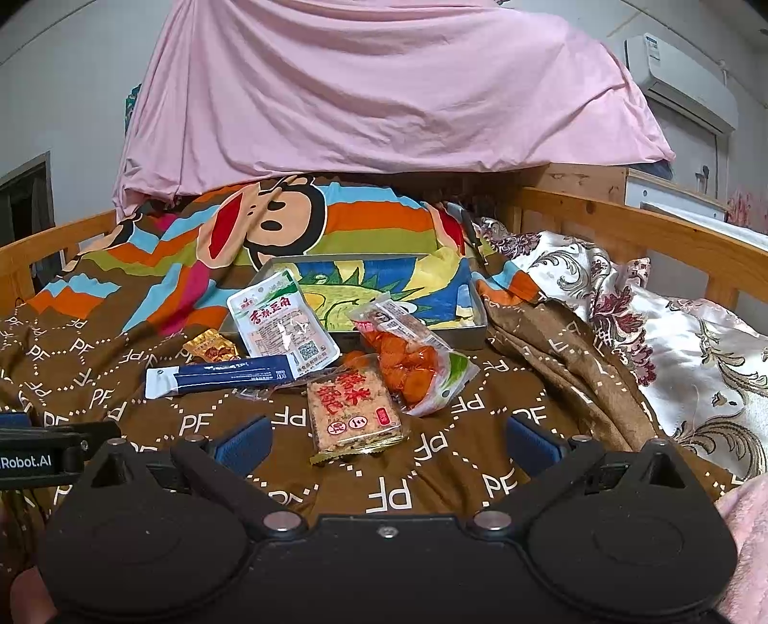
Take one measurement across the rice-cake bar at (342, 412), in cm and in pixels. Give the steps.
Actual size: about 7.8 cm
Edge pixels: (311, 426), (389, 392)
Apparent size = sqrt((389 - 311)^2 + (426 - 392)^2) = 85 px
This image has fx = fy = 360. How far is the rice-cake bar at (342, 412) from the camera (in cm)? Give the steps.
Distance from the camera = focal length * actual size / apparent size = 360 * 7.8 / 85 = 33.0 cm
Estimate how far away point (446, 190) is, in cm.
95.1
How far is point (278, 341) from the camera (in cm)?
42.1
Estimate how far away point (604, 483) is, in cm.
7.5
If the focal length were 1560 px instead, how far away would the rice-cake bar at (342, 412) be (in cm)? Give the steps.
Distance from the camera = focal length * actual size / apparent size = 1560 * 7.8 / 85 = 143.2 cm
